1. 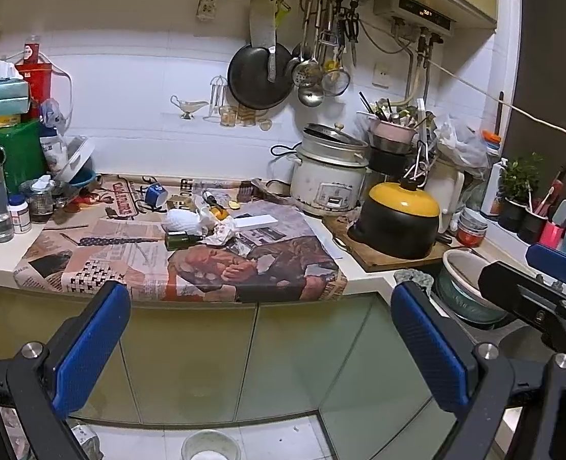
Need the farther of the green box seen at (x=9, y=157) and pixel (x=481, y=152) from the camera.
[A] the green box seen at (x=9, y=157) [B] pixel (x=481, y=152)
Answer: B
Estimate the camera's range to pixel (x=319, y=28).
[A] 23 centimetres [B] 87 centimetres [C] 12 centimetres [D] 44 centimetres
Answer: B
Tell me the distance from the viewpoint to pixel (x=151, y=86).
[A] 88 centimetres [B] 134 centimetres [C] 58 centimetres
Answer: A
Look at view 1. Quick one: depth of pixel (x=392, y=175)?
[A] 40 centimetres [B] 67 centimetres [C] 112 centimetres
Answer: C
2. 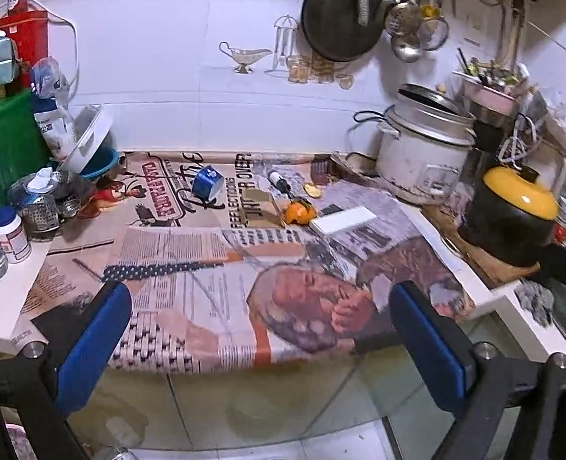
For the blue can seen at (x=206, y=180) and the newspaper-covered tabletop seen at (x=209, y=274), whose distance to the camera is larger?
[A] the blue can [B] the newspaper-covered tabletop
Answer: A
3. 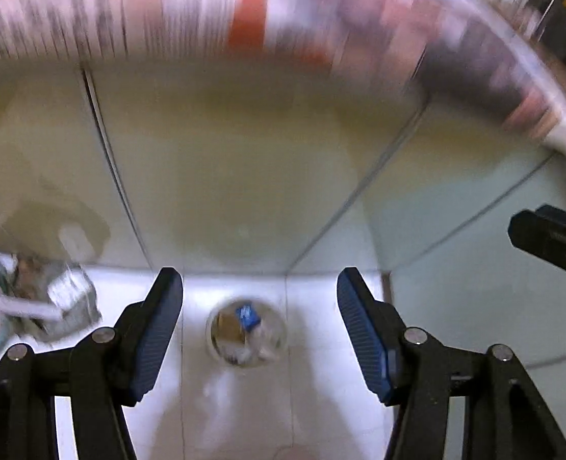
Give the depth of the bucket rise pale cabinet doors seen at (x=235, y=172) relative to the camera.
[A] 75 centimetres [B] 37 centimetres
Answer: B
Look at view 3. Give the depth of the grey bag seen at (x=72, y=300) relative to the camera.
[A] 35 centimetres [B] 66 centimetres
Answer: B
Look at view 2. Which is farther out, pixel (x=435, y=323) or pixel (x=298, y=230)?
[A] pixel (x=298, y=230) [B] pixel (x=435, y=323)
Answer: A
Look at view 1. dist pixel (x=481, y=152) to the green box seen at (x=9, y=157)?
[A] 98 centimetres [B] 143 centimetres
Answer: B
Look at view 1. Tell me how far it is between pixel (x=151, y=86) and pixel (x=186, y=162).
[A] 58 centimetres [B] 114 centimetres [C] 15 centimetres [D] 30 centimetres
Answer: D
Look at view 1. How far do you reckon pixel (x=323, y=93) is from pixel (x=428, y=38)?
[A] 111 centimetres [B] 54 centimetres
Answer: B
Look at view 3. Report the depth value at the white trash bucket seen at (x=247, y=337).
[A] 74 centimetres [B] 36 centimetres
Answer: A
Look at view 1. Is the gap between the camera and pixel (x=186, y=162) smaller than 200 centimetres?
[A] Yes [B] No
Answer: A
